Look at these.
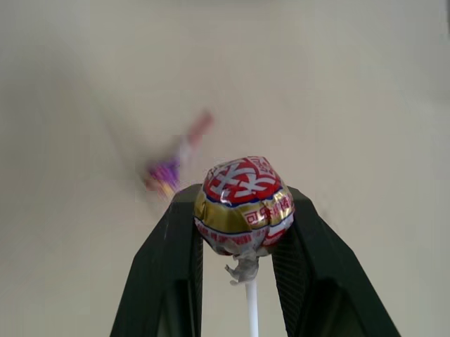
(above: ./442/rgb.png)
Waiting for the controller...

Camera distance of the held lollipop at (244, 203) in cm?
Around 6.5 cm.

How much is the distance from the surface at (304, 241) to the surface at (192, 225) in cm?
Around 2.7 cm, point to point.

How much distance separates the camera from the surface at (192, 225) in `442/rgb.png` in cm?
7.0 cm from the camera.

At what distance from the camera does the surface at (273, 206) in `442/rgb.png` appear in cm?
Estimated at 6.7 cm.

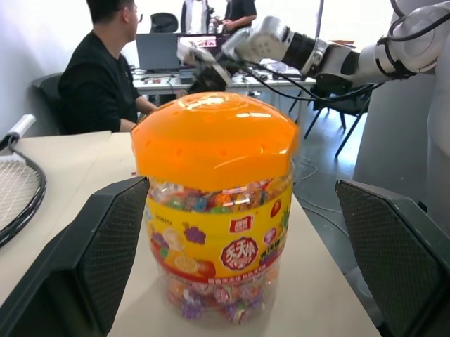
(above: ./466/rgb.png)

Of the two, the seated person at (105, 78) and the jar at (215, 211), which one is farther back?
The more distant is the seated person.

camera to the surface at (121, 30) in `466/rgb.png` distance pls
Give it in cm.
100.3 cm.

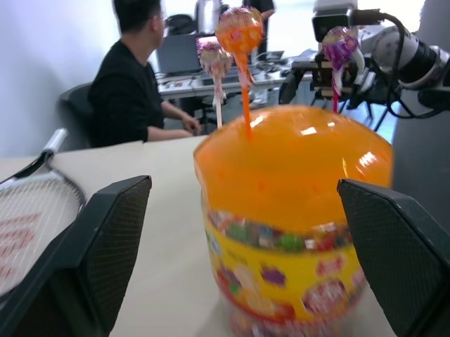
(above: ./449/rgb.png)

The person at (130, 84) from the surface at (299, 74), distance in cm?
Approximately 71.4 cm.

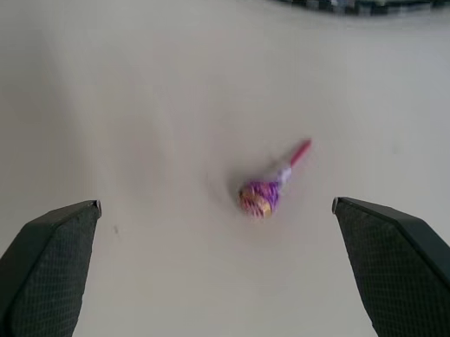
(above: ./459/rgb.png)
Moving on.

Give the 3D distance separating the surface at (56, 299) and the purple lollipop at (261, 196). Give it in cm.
Around 15.9 cm, point to point.

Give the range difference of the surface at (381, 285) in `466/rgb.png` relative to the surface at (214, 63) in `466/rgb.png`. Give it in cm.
I'd say -41.8 cm.

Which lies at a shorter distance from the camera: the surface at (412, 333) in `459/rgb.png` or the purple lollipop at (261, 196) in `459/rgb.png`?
It looks like the surface at (412, 333) in `459/rgb.png` is nearer.

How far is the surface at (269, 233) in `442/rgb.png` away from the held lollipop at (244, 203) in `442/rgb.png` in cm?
roughly 1.0 cm

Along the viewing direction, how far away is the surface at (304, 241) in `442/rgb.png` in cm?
About 6.4 cm from the camera.

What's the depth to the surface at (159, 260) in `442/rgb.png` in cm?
Roughly 6.1 cm from the viewpoint.

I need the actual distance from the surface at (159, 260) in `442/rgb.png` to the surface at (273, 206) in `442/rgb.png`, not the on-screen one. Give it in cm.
2.9 cm or so.

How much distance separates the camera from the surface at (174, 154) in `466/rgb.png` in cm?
Close to 18.0 cm.

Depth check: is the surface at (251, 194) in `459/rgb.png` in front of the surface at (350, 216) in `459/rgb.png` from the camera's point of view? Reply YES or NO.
NO

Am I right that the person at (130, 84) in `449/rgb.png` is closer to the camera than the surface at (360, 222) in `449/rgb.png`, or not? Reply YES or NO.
NO

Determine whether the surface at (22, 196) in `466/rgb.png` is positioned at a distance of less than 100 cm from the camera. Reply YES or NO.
YES

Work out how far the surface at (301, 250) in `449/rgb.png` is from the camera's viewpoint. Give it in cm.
Roughly 15.6 cm.

